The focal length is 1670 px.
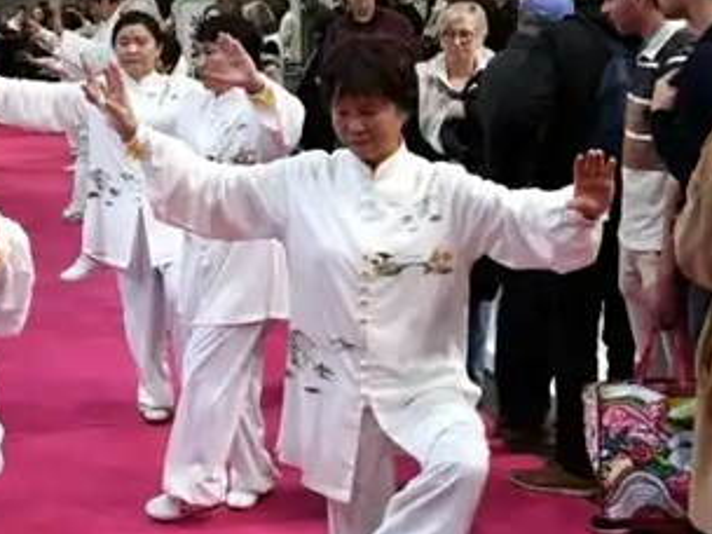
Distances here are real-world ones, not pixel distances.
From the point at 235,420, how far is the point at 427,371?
5.69 ft

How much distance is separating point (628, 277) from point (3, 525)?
2025mm

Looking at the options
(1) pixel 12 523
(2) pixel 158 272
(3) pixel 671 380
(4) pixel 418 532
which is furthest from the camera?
(2) pixel 158 272

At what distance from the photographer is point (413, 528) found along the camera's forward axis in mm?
3301

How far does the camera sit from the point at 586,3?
5.44m

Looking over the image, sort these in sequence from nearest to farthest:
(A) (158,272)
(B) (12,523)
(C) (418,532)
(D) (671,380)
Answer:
(C) (418,532)
(D) (671,380)
(B) (12,523)
(A) (158,272)

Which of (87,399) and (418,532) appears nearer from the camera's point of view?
(418,532)

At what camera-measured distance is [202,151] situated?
217 inches

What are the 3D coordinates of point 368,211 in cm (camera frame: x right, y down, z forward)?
(3, -11, 349)

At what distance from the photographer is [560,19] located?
16.7 feet

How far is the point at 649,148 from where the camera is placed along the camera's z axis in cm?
434

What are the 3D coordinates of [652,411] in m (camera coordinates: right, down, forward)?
(0.68, 0.33, 3.94)

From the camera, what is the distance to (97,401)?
6785 mm

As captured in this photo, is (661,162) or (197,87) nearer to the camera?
(661,162)

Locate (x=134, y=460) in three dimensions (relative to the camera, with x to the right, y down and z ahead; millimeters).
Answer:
(-784, 685, 5882)

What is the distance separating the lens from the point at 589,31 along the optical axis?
5072 millimetres

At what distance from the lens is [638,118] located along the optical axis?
4081 millimetres

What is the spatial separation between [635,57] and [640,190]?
0.41 meters

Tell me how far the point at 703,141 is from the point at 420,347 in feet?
2.61

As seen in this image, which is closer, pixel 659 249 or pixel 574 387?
pixel 659 249

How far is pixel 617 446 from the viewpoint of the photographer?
398 cm

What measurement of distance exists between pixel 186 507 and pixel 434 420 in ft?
6.19

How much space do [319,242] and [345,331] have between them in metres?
0.19
